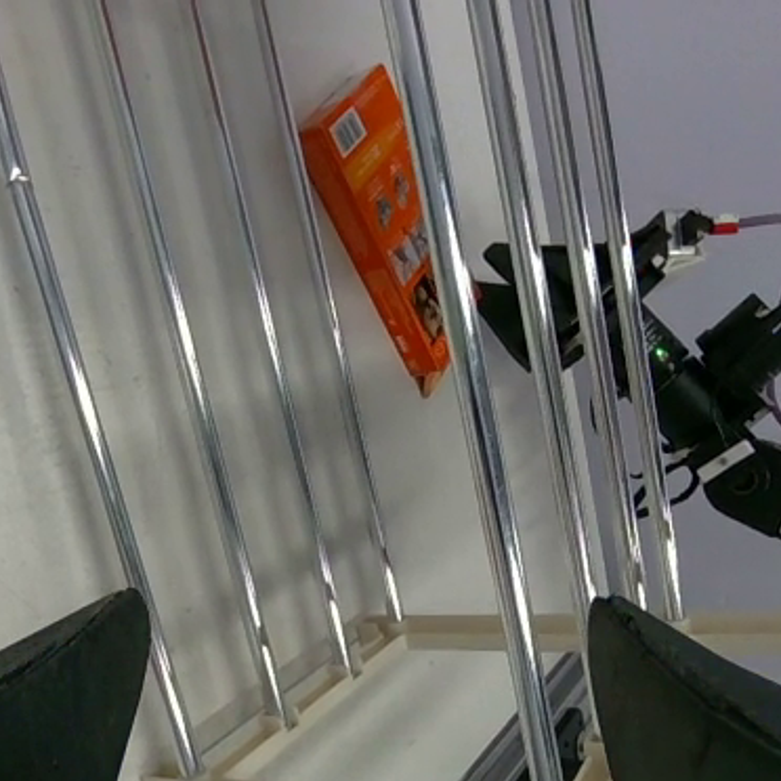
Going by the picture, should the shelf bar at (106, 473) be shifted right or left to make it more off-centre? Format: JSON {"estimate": "left"}
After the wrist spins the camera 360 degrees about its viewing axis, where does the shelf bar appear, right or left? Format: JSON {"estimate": "left"}
